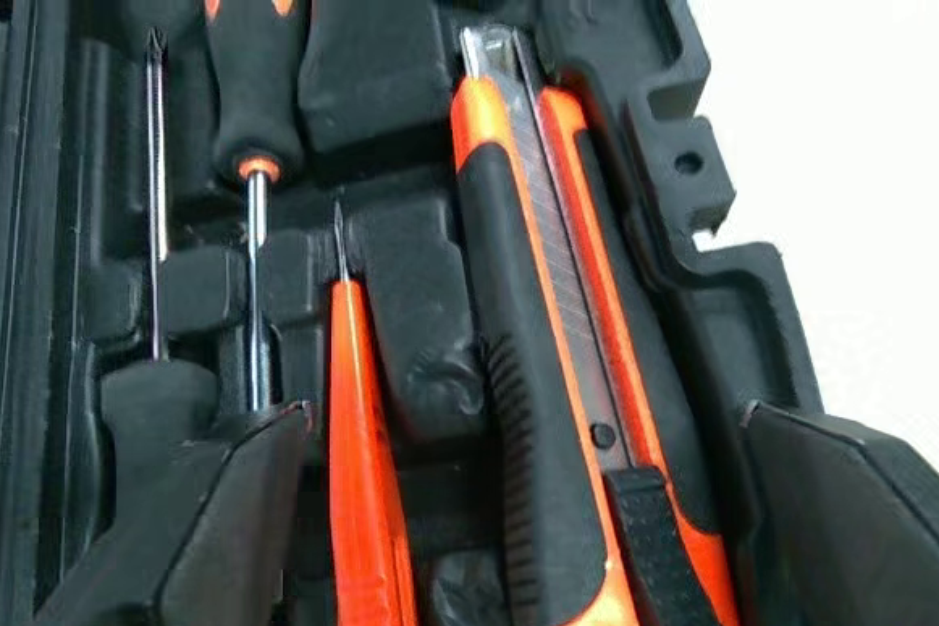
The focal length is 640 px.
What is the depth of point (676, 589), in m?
0.100
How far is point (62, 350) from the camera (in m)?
0.128
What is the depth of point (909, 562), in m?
0.065
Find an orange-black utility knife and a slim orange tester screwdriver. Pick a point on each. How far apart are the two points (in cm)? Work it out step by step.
Orange-black utility knife: pixel (560, 437), depth ≈ 10.5 cm
Slim orange tester screwdriver: pixel (364, 550), depth ≈ 11.0 cm
Difference across the image ≈ 3.9 cm
Depth difference = 11.0 - 10.5 = 0.5 cm
Straight-line distance = √(difference across the image² + depth difference²) = √(3.9² + 0.5²) = 3.9 cm
